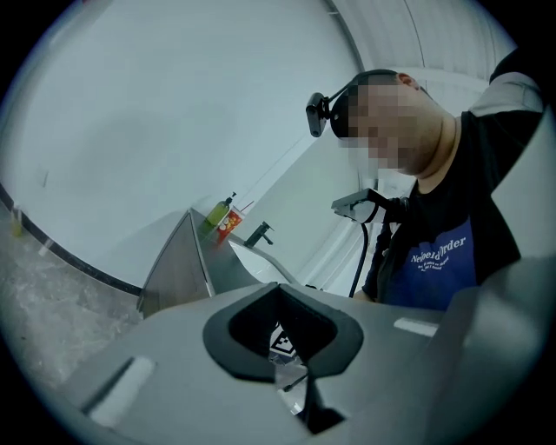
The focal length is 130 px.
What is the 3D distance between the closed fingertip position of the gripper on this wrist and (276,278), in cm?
71.7

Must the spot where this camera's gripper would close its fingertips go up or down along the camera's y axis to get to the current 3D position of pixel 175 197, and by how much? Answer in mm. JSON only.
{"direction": "up", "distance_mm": 161}

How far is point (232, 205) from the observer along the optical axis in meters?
0.610

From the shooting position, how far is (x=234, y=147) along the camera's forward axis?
1.938 ft

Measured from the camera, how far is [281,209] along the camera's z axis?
1.139 metres

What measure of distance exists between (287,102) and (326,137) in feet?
2.073

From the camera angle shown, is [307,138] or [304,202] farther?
[304,202]

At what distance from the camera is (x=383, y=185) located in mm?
1776

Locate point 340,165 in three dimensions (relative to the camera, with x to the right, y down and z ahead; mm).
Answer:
(780, -664, 1421)

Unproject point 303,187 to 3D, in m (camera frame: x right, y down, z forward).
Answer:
(0.257, -0.312, 1.192)

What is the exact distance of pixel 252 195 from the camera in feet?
2.522

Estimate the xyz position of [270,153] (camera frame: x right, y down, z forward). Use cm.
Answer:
(-3.2, -39.2, 71.6)

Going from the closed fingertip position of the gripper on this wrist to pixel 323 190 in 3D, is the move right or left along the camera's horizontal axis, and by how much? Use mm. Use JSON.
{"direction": "right", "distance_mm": 526}

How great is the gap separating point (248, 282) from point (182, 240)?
0.290 meters

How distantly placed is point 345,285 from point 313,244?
341.4 centimetres

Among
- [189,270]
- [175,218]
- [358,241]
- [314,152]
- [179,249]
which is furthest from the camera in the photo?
[358,241]

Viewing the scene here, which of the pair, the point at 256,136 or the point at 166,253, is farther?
the point at 256,136

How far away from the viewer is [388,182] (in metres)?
1.835

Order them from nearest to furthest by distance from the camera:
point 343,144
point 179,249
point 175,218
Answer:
1. point 179,249
2. point 175,218
3. point 343,144

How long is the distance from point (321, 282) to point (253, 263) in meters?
2.397

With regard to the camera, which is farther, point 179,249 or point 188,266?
point 179,249

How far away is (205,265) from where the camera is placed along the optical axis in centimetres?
29.1

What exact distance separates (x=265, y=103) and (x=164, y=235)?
0.866 m

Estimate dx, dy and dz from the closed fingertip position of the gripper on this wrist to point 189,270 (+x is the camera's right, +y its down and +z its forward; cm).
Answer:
(-23.8, 8.0, 19.2)

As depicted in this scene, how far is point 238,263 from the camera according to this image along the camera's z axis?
17.52 inches

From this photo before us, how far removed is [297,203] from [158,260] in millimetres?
1132

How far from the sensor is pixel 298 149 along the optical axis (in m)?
0.813
